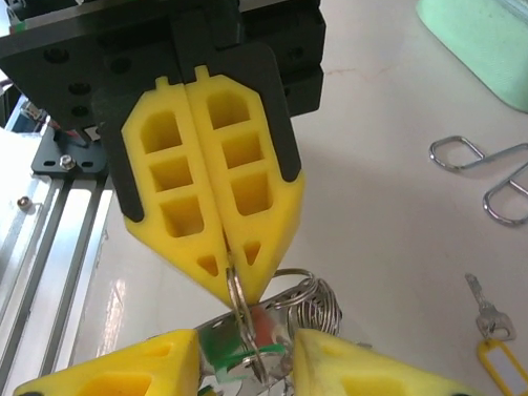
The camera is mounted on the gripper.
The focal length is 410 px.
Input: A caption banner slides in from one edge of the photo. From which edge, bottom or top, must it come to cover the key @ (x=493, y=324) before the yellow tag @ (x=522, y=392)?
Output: top
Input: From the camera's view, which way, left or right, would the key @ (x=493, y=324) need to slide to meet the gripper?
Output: left
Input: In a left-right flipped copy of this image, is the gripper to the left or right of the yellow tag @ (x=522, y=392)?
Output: right
